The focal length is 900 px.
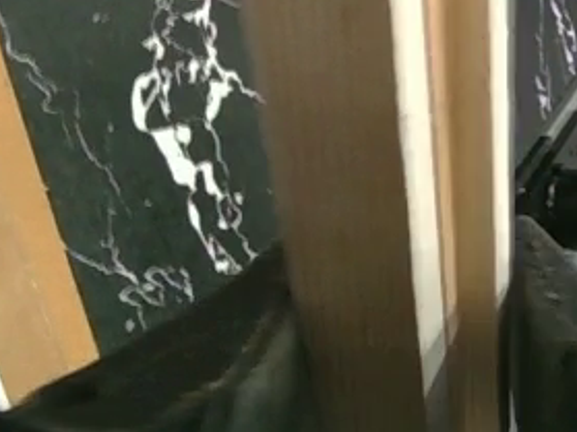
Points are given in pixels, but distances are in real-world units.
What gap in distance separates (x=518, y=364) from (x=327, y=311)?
21 mm

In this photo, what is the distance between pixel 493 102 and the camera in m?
0.094

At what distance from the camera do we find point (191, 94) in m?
0.356

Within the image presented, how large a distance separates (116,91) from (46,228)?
54 mm

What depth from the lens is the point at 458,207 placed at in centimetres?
10.1

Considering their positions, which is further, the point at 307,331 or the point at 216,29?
the point at 216,29

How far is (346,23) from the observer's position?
82 mm

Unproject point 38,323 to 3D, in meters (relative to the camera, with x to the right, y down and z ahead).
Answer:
(-0.077, 0.033, 0.305)

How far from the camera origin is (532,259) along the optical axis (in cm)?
11.3

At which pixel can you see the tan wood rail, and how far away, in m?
[358,23], 0.081 m

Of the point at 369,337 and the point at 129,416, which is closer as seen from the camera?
the point at 129,416

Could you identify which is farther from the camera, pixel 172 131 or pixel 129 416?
pixel 172 131

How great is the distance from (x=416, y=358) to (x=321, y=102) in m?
0.032

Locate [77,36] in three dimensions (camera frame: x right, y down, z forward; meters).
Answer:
(-0.069, -0.061, 0.309)

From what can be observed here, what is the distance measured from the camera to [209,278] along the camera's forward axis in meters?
0.376

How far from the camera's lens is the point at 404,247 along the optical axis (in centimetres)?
9.3

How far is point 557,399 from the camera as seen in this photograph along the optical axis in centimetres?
7.1
